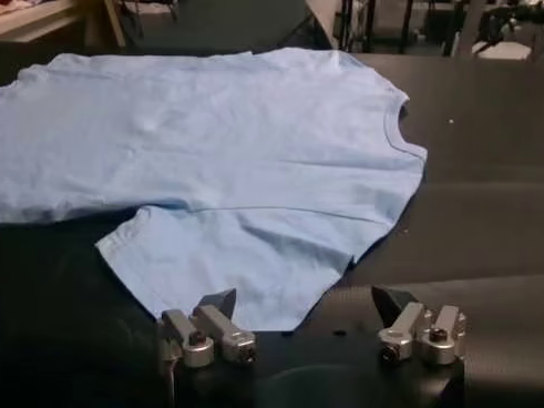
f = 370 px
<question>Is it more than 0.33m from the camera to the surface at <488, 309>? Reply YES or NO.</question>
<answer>NO</answer>
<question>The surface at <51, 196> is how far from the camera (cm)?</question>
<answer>about 33.4cm</answer>
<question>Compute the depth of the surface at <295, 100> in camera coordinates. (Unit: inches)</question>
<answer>about 19.4in</answer>
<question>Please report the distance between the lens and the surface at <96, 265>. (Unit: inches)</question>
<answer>about 11.0in</answer>
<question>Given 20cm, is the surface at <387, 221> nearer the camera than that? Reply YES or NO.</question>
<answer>NO</answer>
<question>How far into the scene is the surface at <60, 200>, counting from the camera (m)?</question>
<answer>about 0.327m</answer>
